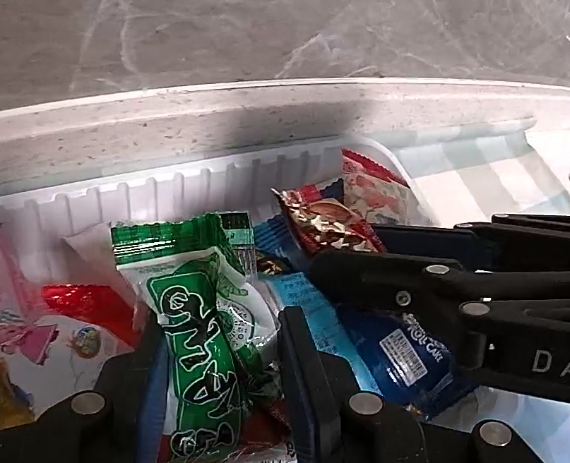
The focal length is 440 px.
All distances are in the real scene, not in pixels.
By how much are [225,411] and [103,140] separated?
14.1cm

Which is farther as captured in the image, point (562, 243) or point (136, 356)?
point (562, 243)

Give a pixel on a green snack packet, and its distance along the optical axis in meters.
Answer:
(208, 344), 0.105 meters

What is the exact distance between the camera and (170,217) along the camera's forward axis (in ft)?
0.72

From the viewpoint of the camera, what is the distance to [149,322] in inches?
4.16

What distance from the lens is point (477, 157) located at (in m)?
0.36

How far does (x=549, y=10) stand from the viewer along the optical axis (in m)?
0.27

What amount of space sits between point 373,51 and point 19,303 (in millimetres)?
223

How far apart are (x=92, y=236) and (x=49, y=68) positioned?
0.08 meters

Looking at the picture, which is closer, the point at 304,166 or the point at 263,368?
the point at 263,368

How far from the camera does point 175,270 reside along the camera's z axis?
11.4 centimetres

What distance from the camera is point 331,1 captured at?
0.632 feet

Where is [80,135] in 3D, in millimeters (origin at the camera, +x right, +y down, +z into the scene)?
(-91, -43, 178)

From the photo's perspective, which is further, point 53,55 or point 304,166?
point 304,166

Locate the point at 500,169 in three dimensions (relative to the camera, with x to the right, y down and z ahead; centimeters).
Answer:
(19.9, -5.4, 36.5)

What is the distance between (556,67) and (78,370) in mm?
466

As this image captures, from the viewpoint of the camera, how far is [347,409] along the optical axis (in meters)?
0.08

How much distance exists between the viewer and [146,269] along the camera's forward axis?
0.371ft
